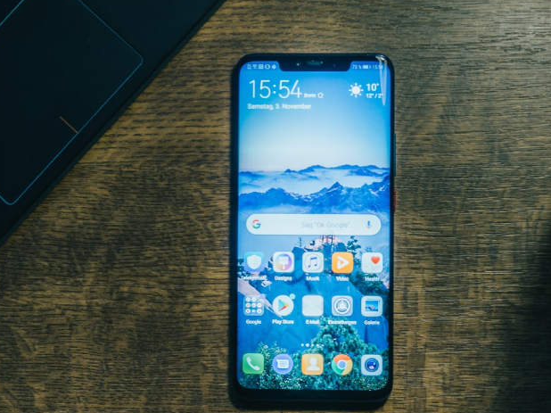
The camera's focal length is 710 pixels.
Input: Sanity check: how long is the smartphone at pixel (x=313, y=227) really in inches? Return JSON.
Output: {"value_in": 6.2}
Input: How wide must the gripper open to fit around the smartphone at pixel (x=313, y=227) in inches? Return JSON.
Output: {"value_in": 2.8}
